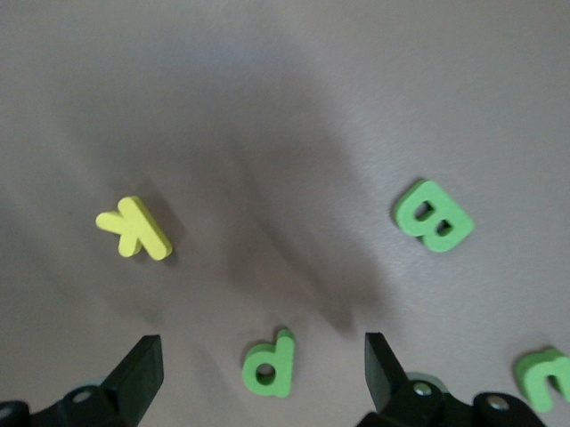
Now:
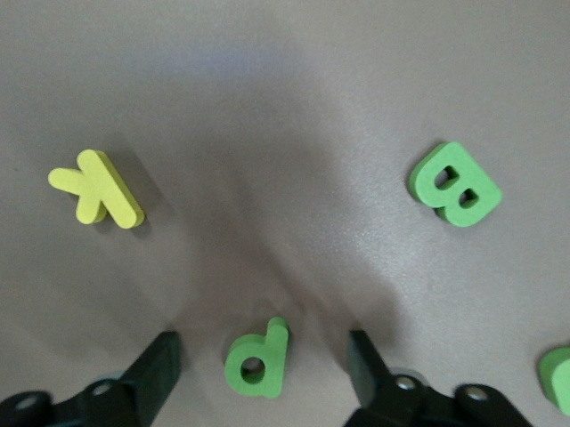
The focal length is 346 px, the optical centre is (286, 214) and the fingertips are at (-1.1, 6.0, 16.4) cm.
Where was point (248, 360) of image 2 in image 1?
[261, 366]
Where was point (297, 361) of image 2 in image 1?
[304, 366]
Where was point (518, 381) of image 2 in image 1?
[497, 382]
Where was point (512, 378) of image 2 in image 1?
[492, 380]
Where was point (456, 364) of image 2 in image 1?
[442, 368]
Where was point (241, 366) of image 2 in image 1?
[256, 370]
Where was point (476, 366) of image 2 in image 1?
[460, 370]
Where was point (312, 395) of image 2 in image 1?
[317, 394]
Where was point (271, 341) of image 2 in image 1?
[280, 349]
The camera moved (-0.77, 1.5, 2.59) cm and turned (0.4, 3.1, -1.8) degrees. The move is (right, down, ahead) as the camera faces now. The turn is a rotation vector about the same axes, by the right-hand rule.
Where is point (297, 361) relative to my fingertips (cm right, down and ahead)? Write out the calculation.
In image 1: (304, 366)
Lens distortion: small
With the camera's turn undone = (304, 366) rotated by (-0.4, -3.1, 1.8) degrees = (280, 369)
Shift in x = 280 - 297 = -17 px
Pixels from centre = 280 - 286 = -6 px
Depth = (focal length · move right - pixels from centre · move ahead) / shift = (346 · (-0.77) - (-6) · 2.59) / (-17) = (-266.42 - (-15.54)) / (-17) = -250.88 / (-17) = 14.8 cm
Right of the camera = (x - centre x) · depth / focal length = (297 - 286) · 14.8 / 346 = 0.5 cm
Down from the camera = (y - centre y) · depth / focal length = (361 - 214) · 14.8 / 346 = 6.3 cm
Offset = (right, down, depth) - fingertips = (0.5, 6.3, 14.8) - (-1.1, 6.0, 16.4) = (1.6, 0.3, -1.6) cm
Between the fingers? yes
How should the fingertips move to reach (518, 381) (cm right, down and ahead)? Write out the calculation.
In image 1: (497, 382)
Lens distortion: small
With the camera's turn undone = (497, 382) rotated by (-0.4, -3.1, 1.8) degrees = (468, 386)
Shift in x = 468 - 518 = -50 px
Pixels from centre = 468 - 286 = 182 px
Depth = (focal length · move right - pixels from centre · move ahead) / shift = (346 · (-0.77) - 182 · 2.59) / (-50) = (-266.42 - 471.38) / (-50) = -737.8 / (-50) = 14.8 cm
Right of the camera ≈ 10.1 cm
Down from the camera ≈ 7.2 cm
Offset = (right, down, depth) - fingertips = (10.1, 7.2, 14.8) - (-1.1, 6.0, 16.4) = (11.2, 1.2, -1.6) cm
Between the fingers? no
